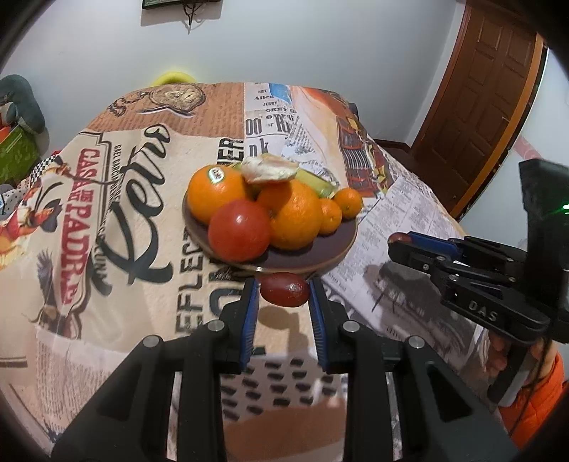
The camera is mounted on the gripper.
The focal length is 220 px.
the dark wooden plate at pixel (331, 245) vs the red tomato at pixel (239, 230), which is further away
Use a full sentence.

Ranking the dark wooden plate at pixel (331, 245) and the red tomato at pixel (239, 230) by depth, the farther comes out as the dark wooden plate.

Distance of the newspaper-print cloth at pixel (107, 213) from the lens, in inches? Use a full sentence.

The newspaper-print cloth at pixel (107, 213) appears at a camera distance of 7.0 inches.

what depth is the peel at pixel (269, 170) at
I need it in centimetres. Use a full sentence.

Seen from the camera, the peel at pixel (269, 170) lies at a depth of 14.8 centimetres.

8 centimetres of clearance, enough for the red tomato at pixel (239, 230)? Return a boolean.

true

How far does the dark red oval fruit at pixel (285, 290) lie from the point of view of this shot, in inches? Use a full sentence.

The dark red oval fruit at pixel (285, 290) sits 4.5 inches from the camera.

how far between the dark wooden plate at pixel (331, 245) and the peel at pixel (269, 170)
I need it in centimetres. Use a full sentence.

The dark wooden plate at pixel (331, 245) and the peel at pixel (269, 170) are 10.5 centimetres apart.

